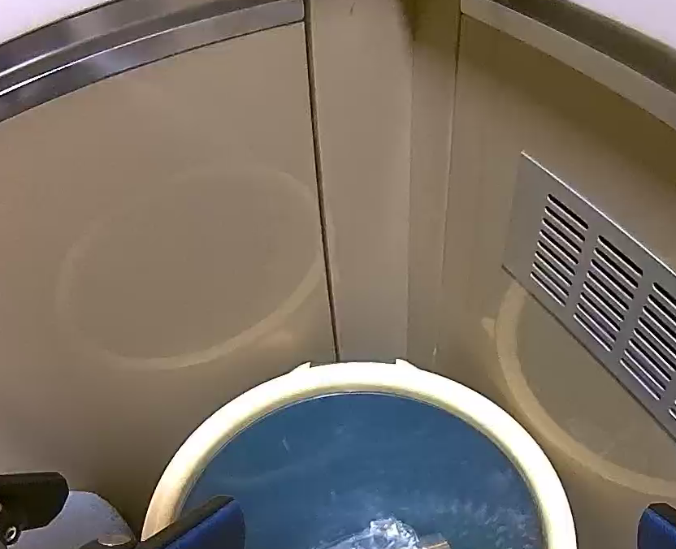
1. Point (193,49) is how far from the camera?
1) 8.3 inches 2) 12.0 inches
2
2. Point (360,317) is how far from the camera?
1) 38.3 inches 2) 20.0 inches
2
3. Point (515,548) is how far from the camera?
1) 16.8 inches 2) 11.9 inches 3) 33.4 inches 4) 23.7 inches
1
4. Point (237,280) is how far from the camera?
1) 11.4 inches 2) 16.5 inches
2
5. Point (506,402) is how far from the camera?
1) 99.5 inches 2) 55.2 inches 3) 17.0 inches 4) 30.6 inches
3
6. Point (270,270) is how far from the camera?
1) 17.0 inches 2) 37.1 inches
1
